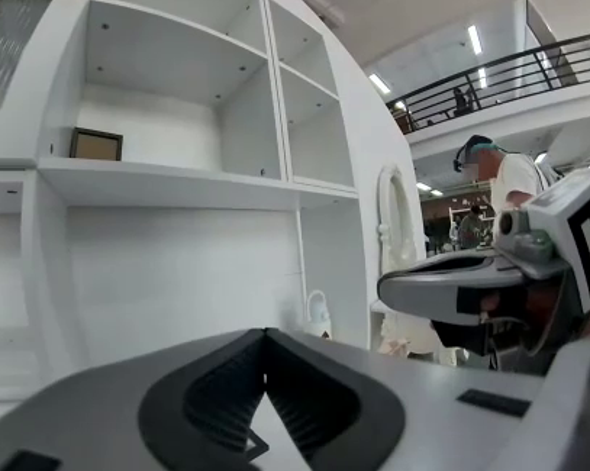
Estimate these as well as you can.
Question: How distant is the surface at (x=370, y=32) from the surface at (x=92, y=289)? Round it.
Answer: 596 cm

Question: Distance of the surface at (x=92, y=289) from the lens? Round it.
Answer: 35 cm

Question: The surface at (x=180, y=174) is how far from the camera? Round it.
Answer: 27 cm

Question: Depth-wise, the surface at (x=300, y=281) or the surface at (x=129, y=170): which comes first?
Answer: The surface at (x=129, y=170)

